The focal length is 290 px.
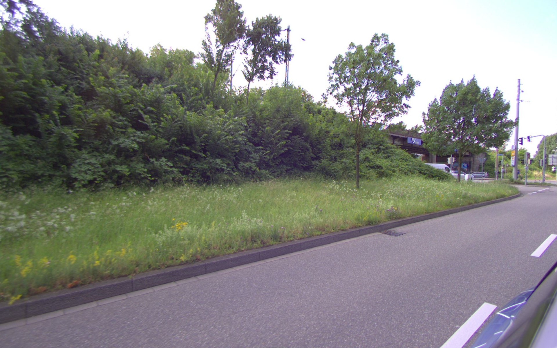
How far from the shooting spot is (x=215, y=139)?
37.3ft

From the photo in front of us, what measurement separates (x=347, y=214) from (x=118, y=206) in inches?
224

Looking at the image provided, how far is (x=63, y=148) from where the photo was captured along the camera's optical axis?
28.9 ft

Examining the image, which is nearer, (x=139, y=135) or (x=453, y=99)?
(x=139, y=135)

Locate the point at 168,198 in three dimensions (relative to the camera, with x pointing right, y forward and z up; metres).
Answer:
(-2.93, 7.96, -0.73)

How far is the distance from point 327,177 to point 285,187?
5.44m

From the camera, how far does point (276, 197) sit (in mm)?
10041

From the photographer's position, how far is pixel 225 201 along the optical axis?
863 cm

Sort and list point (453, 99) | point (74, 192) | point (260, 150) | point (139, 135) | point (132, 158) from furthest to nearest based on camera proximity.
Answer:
point (453, 99), point (260, 150), point (132, 158), point (139, 135), point (74, 192)

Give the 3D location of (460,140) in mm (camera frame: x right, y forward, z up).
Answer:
(17007, 26368, 2661)

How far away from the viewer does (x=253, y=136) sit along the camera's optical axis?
1489 cm

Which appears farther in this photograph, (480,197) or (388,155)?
(388,155)

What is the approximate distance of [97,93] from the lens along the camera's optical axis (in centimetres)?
999

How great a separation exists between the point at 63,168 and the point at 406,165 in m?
22.7

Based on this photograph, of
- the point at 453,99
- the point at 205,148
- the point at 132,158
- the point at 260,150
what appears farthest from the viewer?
the point at 453,99

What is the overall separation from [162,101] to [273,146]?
5197 mm

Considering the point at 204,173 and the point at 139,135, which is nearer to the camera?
the point at 139,135

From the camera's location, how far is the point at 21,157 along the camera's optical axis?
810cm

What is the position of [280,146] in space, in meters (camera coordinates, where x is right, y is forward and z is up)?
(0.31, 15.31, 1.27)

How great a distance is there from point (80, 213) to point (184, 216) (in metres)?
2.08

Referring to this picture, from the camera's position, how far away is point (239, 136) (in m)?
14.2

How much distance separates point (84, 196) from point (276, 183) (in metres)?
7.07

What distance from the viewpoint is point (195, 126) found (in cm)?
1141
